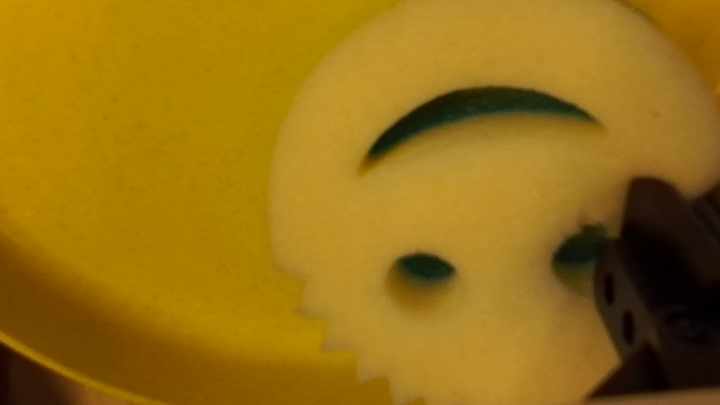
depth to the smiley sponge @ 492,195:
15 cm.
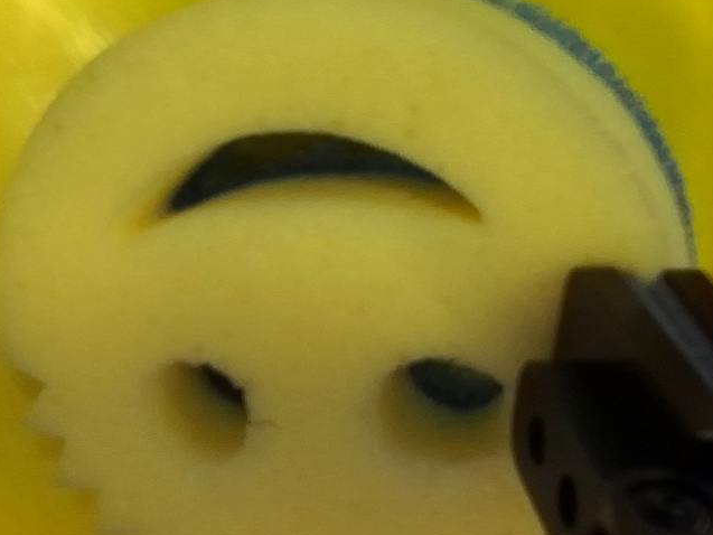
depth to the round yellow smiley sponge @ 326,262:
16 cm.
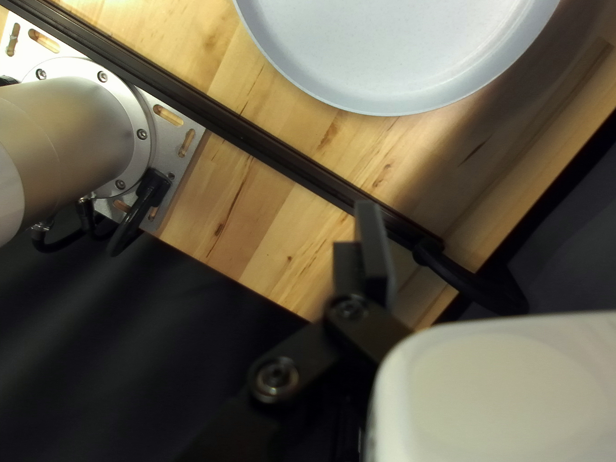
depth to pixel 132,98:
40 cm.
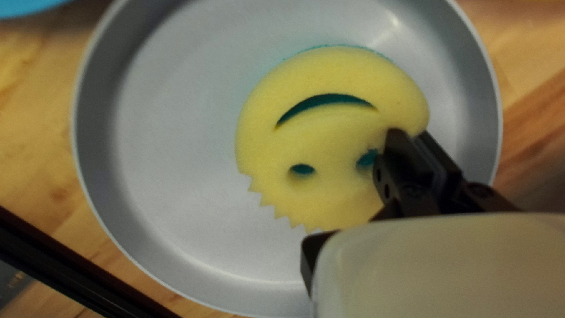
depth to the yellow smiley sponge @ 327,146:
15 cm.
